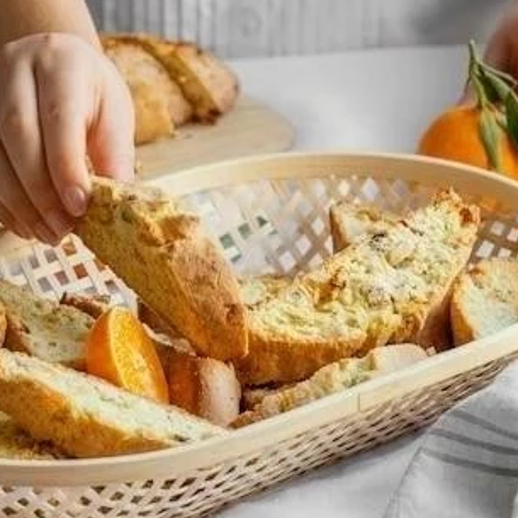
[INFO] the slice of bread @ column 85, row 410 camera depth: 3.9 feet
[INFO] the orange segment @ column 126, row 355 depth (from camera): 4.1 feet
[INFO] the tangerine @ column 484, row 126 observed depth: 4.9 feet
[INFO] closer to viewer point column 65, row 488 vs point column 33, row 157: point column 65, row 488
